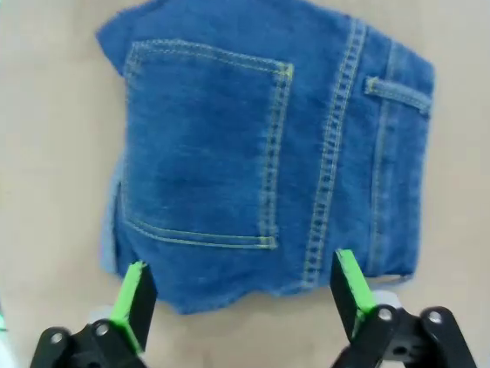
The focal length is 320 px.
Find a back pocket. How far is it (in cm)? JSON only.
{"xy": [207, 105], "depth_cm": 19.5}
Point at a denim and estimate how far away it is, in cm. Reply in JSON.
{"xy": [277, 114], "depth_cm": 21.5}
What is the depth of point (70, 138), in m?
0.250
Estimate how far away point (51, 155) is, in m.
0.252
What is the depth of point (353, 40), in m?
0.206
